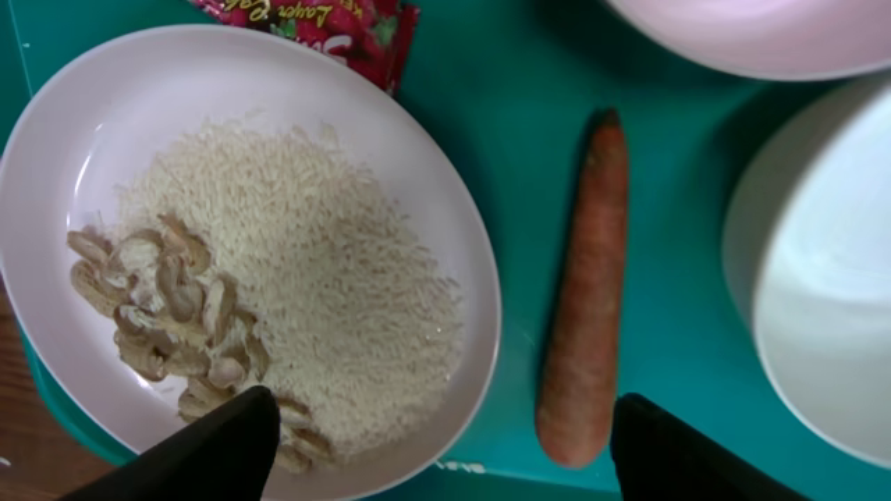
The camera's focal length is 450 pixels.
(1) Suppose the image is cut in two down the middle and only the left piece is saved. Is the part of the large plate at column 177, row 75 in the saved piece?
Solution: yes
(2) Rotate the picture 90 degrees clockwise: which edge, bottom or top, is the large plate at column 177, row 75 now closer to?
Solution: top
